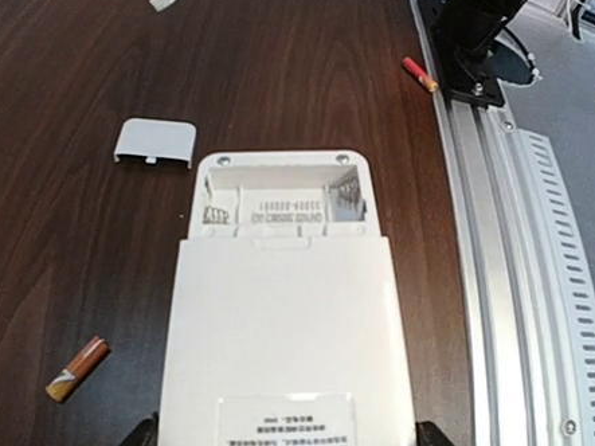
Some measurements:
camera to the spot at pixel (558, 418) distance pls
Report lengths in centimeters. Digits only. 25.3
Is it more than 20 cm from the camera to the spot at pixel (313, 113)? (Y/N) Y
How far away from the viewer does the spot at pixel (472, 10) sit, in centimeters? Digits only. 39.9
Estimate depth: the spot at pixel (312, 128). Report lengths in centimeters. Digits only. 35.1
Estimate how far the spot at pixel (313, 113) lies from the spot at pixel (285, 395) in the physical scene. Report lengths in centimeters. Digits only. 29.9
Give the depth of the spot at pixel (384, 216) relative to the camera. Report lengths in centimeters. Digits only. 31.7
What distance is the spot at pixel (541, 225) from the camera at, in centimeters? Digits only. 34.1
